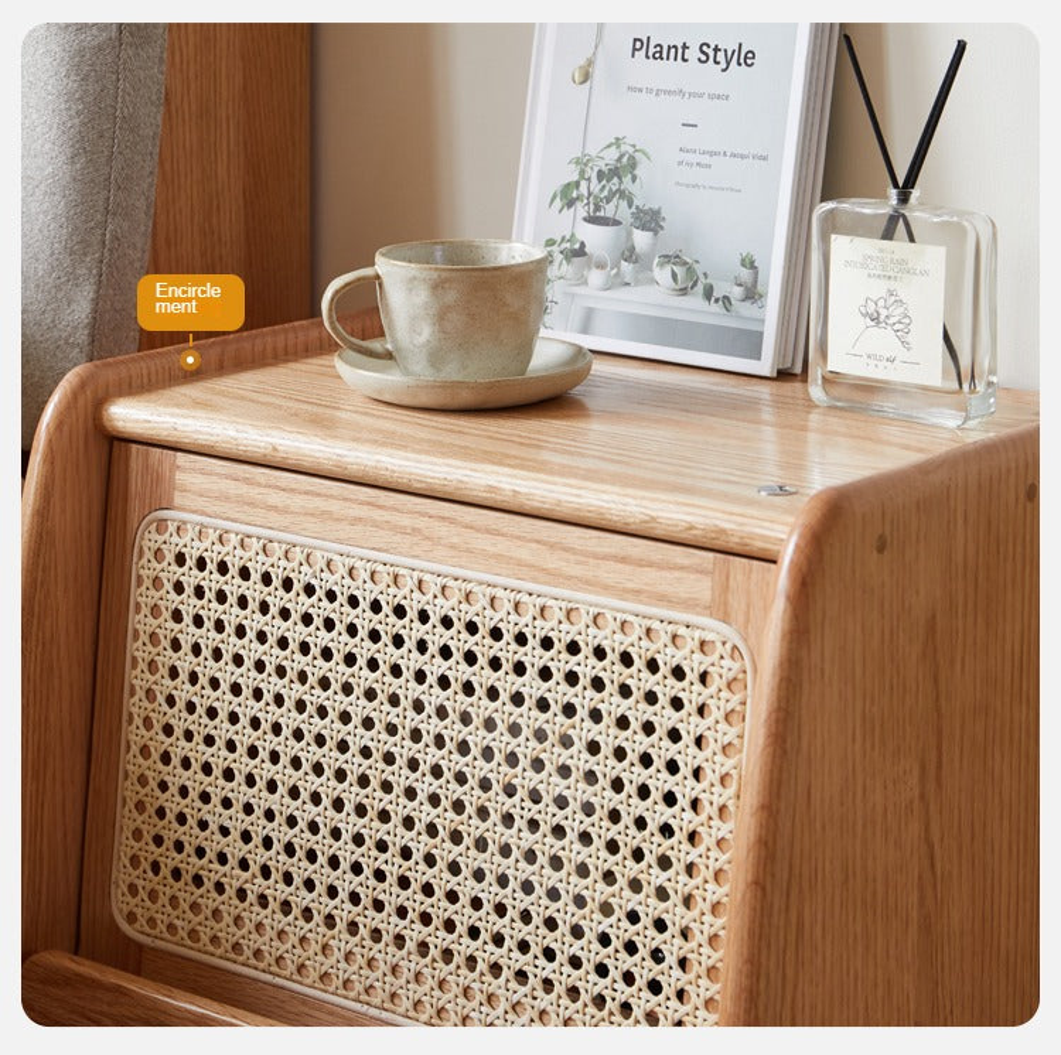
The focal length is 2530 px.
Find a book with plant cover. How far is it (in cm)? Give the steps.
Position in the image: (676, 187)
Endpoints: (671, 23), (685, 362)
Size in pixels = sqrt((685 - 671)**2 + (362 - 23)**2) = 339 px
Actual size ~ 20.8 cm
Distance = focal length * actual size / size in pixels = 2530 * 20.8 / 339 = 155.2 cm
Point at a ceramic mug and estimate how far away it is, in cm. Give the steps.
Position in the image: (451, 307)
Endpoints: (321, 310), (542, 304)
Size in pixels = sqrt((542 - 321)**2 + (310 - 304)**2) = 221 px
Actual size ~ 12.3 cm
Distance = focal length * actual size / size in pixels = 2530 * 12.3 / 221 = 140.8 cm
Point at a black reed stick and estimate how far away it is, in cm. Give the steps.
Position in the image: (914, 160)
Endpoints: (846, 33), (959, 386)
Size in pixels = sqrt((959 - 846)**2 + (386 - 33)**2) = 371 px
Actual size ~ 21.0 cm
Distance = focal length * actual size / size in pixels = 2530 * 21.0 / 371 = 143.2 cm
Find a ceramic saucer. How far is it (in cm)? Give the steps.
Position in the image: (468, 393)
Endpoints: (347, 382), (587, 374)
Size in pixels = sqrt((587 - 347)**2 + (382 - 374)**2) = 240 px
Actual size ~ 13.5 cm
Distance = focal length * actual size / size in pixels = 2530 * 13.5 / 240 = 142.3 cm
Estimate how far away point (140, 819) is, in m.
1.450
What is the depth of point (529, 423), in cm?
140.1
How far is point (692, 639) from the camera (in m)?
1.274
